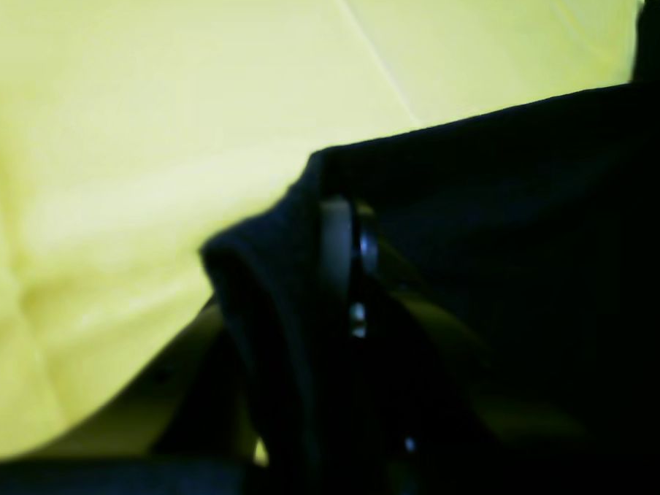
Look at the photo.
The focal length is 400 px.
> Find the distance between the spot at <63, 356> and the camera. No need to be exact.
17 cm.
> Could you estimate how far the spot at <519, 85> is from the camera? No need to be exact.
32 cm.
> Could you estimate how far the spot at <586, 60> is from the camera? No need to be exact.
36 cm.
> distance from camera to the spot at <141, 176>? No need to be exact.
21 cm.
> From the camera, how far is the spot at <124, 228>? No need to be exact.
20 cm.
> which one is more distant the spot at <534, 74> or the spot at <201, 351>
The spot at <534, 74>.
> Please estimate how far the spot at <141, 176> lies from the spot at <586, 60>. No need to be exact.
39 cm.
